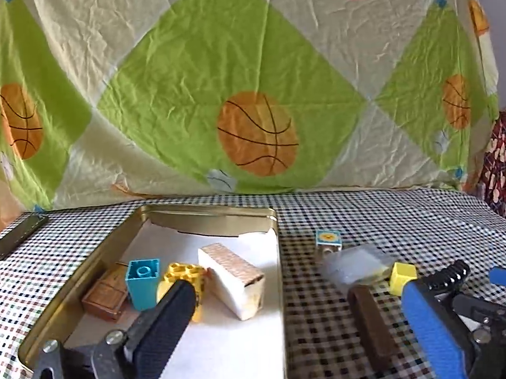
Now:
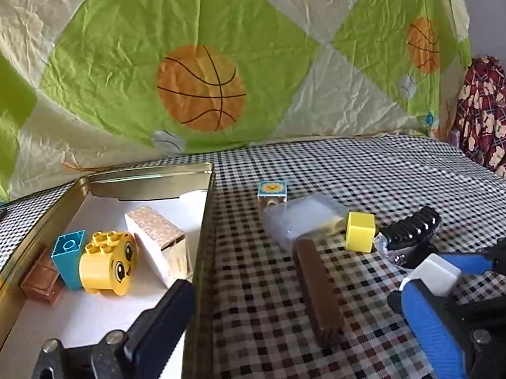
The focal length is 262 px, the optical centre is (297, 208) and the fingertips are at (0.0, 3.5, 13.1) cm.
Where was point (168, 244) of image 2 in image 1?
[250, 281]
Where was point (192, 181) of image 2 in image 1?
[253, 223]
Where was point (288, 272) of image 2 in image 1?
[344, 311]
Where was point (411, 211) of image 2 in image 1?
[443, 262]
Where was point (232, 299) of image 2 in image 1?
[299, 332]
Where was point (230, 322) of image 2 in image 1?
[299, 349]
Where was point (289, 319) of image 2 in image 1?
[348, 349]
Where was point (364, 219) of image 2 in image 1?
[408, 269]
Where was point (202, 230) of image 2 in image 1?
[282, 273]
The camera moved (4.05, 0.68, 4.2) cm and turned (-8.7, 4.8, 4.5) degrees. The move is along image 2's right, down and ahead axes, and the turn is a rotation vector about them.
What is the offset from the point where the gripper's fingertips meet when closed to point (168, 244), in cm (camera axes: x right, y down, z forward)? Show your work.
Same point in image 1: (250, 281)
Lens distortion: too large to triangulate
Depth ≈ 17.4 cm
Right of the camera ≈ -9.5 cm
Down from the camera ≈ 2.6 cm
From the fingertips = (right, down, depth) − fingertips = (-9.5, 2.6, 17.4) − (0.0, 3.5, 13.1) = (-9.5, -0.9, 4.3) cm
If I closed now, would that point be between the fingertips? no
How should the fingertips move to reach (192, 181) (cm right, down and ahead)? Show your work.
Same point in image 1: (253, 223)
Lens distortion: too large to triangulate
Depth ≈ 30.3 cm
Right of the camera ≈ -12.9 cm
Down from the camera ≈ -3.3 cm
From the fingertips = (right, down, depth) − fingertips = (-12.9, -3.3, 30.3) − (0.0, 3.5, 13.1) = (-12.9, -6.8, 17.2) cm
If I closed now, would that point be between the fingertips? no
